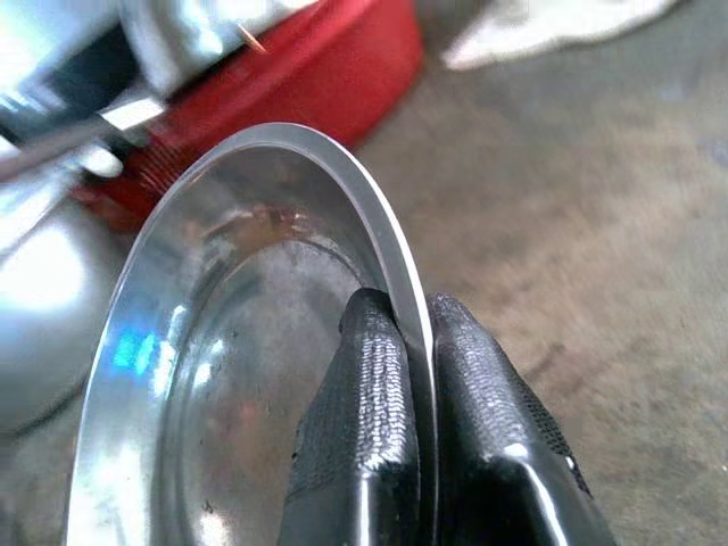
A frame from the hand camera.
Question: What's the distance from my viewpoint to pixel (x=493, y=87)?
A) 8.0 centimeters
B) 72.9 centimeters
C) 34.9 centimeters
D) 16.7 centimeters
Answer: C) 34.9 centimeters

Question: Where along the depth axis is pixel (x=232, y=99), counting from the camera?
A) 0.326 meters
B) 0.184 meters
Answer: A) 0.326 meters

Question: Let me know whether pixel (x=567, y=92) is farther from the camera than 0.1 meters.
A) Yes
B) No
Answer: A) Yes

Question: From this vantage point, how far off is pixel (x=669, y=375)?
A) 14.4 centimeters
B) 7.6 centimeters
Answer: A) 14.4 centimeters

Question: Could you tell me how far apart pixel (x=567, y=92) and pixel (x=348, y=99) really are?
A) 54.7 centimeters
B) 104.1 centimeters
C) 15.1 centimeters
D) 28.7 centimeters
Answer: C) 15.1 centimeters

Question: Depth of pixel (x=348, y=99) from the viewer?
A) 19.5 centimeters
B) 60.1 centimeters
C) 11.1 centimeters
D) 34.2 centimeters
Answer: D) 34.2 centimeters

